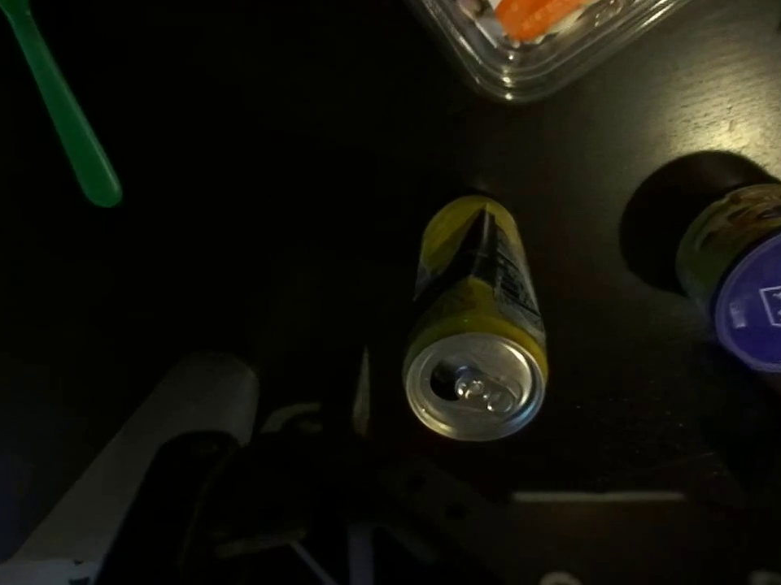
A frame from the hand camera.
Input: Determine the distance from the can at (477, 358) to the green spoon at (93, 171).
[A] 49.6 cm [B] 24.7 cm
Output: [B] 24.7 cm
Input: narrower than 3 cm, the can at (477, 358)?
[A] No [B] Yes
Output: [A] No
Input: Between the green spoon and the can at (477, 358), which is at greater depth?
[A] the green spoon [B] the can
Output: [A] the green spoon
